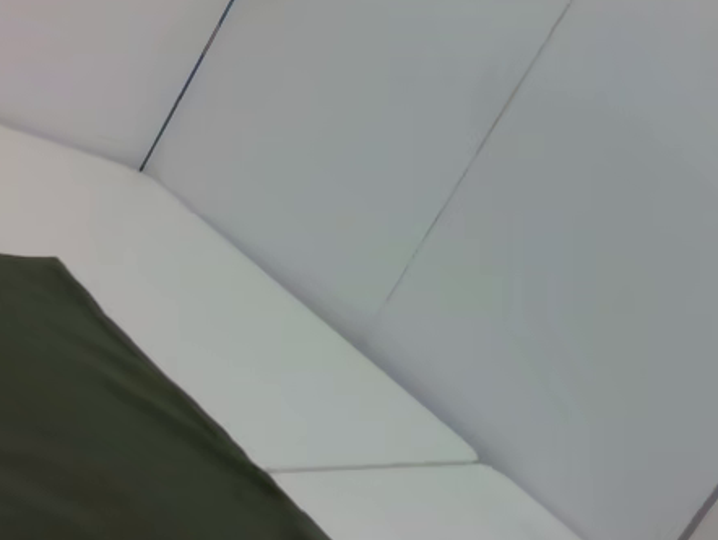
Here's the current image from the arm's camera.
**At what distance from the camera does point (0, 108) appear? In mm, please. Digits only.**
1051

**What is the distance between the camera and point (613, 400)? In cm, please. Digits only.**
91.2

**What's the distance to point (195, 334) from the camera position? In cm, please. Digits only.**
81.3

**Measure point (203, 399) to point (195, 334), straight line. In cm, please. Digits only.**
12.0

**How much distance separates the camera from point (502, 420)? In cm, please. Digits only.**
96.6

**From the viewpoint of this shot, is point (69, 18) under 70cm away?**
no

